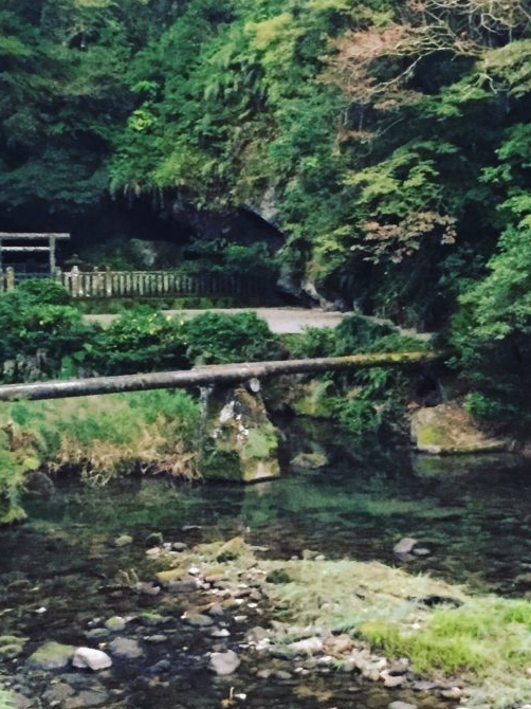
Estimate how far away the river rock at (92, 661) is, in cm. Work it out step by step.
Opposite edges: (71, 656), (112, 663)
Actual size ≈ 38.1 cm
Size in pixels = √((112 − 71)² + (663 − 656)²) = 42 px
Focal length ≈ 1050 px
Distance from the camera = focal length × actual size ÷ size in pixels = 1050 × 38.1 ÷ 42 = 952.5 cm
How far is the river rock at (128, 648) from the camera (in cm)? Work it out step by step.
Opposite edges: (106, 646), (144, 650)
Actual size ≈ 36.4 cm
Size in pixels = √((144 − 106)² + (650 − 646)²) = 38 px
Distance from the camera = focal length × actual size ÷ size in pixels = 1050 × 36.4 ÷ 38 = 1005.8 cm
